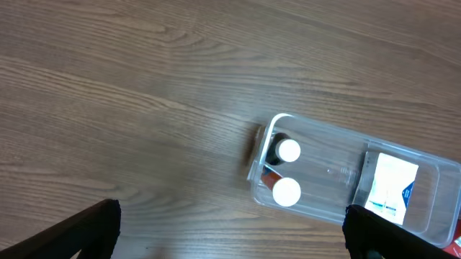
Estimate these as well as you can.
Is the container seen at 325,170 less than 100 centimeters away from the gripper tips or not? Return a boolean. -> True
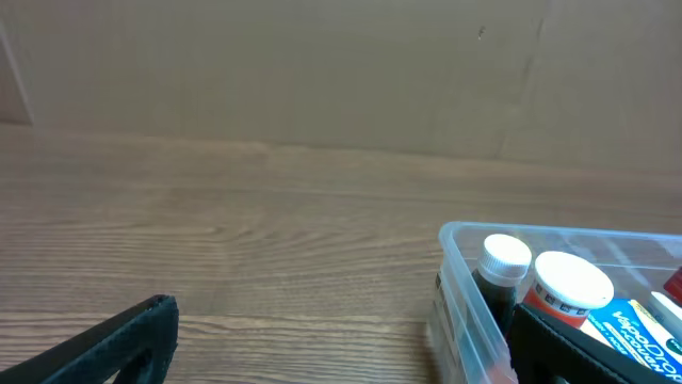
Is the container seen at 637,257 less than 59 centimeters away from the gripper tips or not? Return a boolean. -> True
